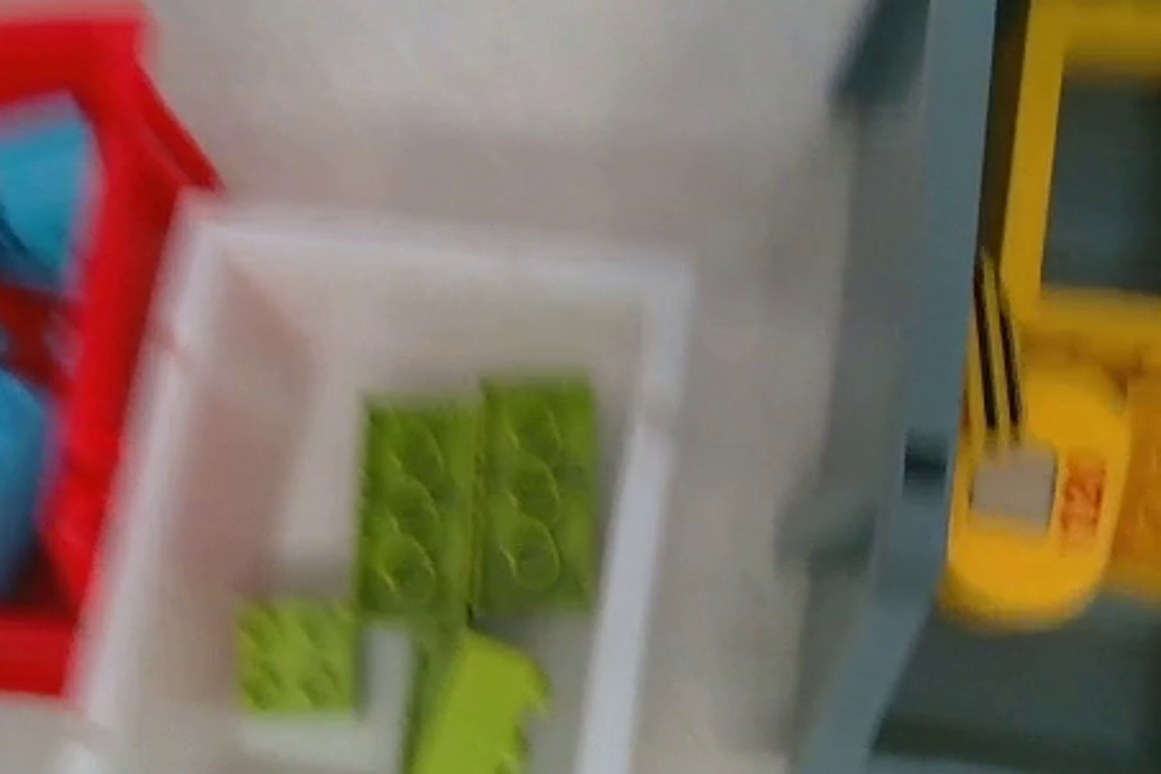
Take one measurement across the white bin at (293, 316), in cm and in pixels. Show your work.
Actual span ≈ 12.0 cm
Edge pixels: (105, 557), (645, 640)
Span in the image = √((645 − 105)² + (640 − 557)²) = 546 px
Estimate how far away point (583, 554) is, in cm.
26.1
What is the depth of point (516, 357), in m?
0.273
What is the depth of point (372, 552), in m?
0.273
